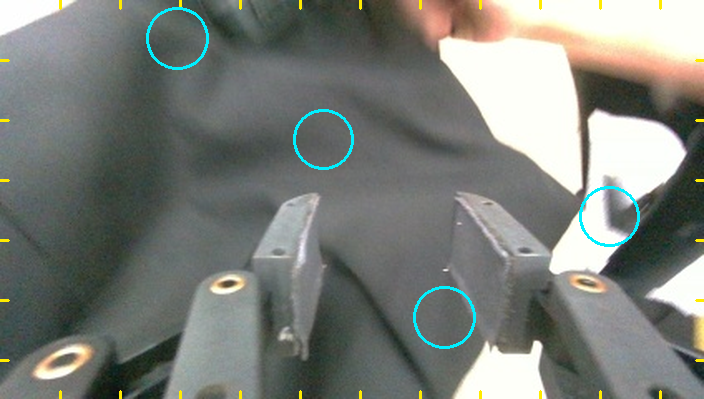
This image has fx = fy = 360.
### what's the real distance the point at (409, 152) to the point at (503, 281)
~6.6 in.

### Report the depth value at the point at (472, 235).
~3.4 in.

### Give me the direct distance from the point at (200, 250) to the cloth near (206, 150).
~2.2 in.

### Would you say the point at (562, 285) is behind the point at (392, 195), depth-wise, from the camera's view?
No.

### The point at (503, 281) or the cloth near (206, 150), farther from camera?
The cloth near (206, 150).

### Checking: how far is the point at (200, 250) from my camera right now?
~7.0 in.

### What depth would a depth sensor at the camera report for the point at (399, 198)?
~8.5 in.

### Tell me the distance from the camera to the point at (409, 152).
~9.1 in.

